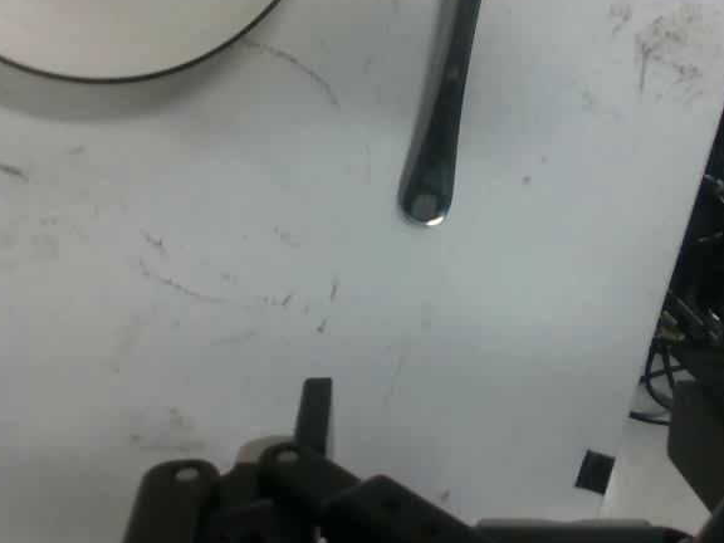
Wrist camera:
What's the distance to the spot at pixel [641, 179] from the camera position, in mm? 317 mm
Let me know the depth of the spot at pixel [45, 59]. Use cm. 28.4 cm
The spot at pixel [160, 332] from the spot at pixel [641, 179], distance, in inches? 8.3 in
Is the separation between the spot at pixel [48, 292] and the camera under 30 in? yes
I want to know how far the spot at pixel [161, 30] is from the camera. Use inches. 11.8 in
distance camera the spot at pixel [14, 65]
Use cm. 28.1 cm
